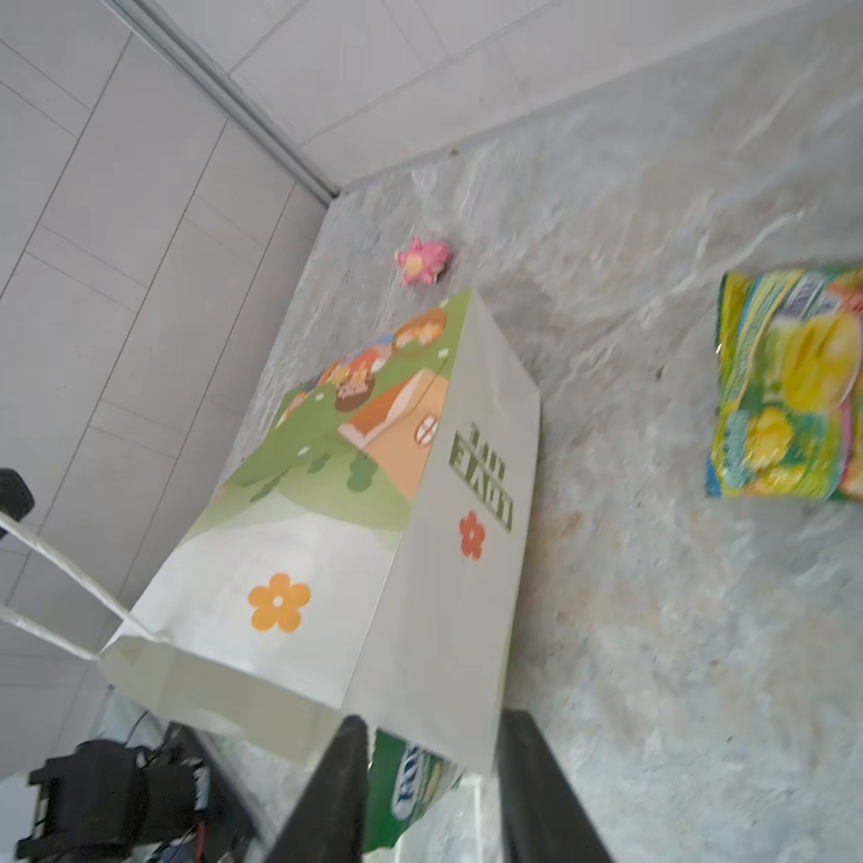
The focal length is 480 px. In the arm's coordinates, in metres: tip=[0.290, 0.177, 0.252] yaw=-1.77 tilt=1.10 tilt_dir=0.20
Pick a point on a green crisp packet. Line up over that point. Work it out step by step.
Green crisp packet: at (412, 777)
Where the gripper would land: (711, 738)
Gap right in the image ≈ -0.101 m
Gap up in the image ≈ -0.015 m
Image right, in the arm's axes = (cos(yaw), sin(yaw)) = (cos(-1.77), sin(-1.77)) = (-0.198, -0.980)
Image up, in the arm's axes = (-sin(yaw), cos(yaw)) = (0.980, -0.198)
Move = gap right · image right + gap up · image up = -0.101 · (-0.198, -0.980) + (-0.015) · (0.980, -0.198) = (0.005, 0.102) m
Goal = tip + move = (0.290, 0.177) + (0.005, 0.102) = (0.295, 0.279) m
Length of the move = √(0.005² + 0.102²) = 0.102 m
Already lined up (within 0.02 m)? 0.102 ≥ 0.02, so no
